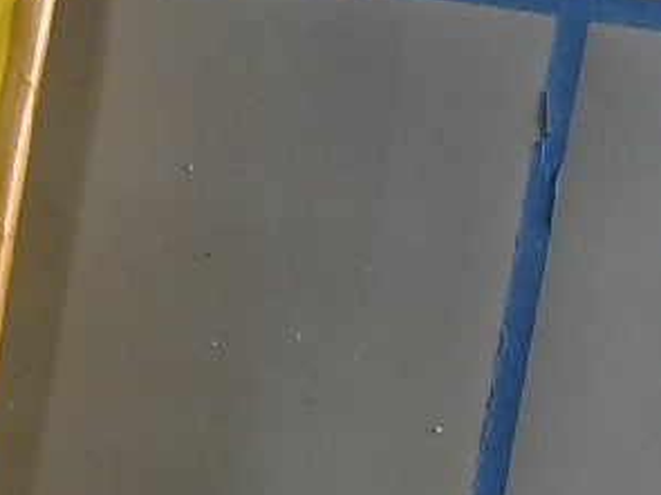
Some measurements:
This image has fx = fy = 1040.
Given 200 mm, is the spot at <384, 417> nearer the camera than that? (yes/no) no
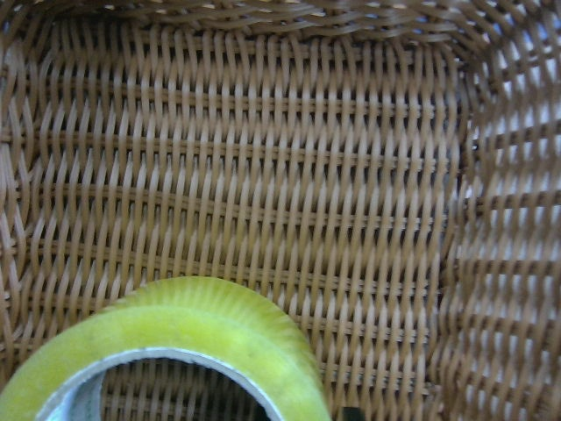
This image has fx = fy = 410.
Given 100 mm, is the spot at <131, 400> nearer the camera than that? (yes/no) no
